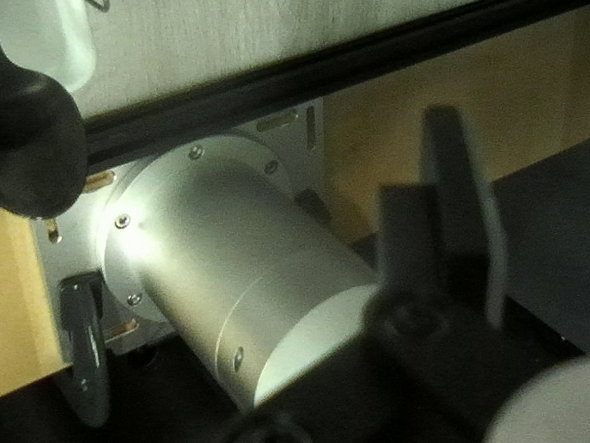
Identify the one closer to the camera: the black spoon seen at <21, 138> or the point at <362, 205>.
Should be the black spoon seen at <21, 138>.

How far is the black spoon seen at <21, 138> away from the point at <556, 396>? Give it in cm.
They're about 25.1 cm apart.

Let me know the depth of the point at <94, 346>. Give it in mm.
Maybe 545 mm.

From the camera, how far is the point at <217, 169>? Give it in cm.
Its depth is about 51.7 cm.

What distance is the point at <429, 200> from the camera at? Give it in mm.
Somewhere near 133 mm.

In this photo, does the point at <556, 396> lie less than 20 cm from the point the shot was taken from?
yes

